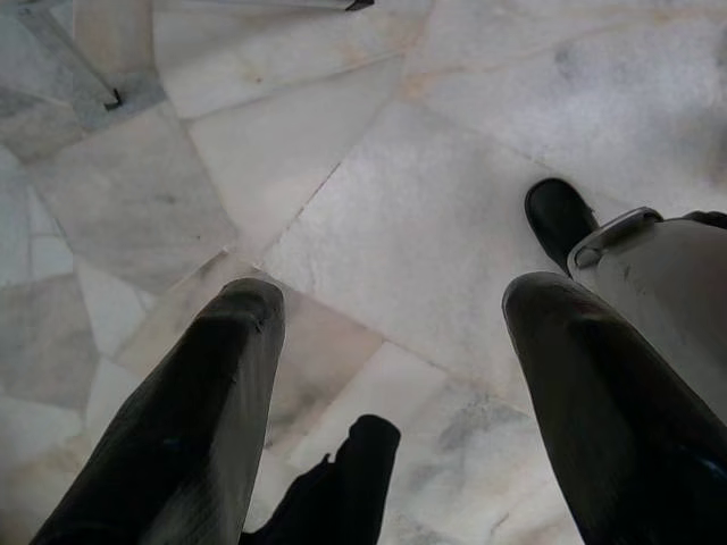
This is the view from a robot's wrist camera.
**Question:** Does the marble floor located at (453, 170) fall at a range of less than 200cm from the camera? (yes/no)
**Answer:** yes

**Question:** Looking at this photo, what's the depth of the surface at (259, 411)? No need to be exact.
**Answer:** Maybe 8cm.

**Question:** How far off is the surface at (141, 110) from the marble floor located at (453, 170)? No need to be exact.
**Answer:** Estimated: 49cm.

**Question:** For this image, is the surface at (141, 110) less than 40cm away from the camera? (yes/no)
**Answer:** no

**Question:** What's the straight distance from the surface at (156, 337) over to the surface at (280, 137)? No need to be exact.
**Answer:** I'd say 46cm.

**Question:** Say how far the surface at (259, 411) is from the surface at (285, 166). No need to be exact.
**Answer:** They're about 65cm apart.

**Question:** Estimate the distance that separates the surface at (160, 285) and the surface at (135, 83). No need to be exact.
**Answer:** Straight line: 33cm.

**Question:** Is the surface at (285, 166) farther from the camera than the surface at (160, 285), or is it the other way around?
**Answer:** Probably the surface at (160, 285).

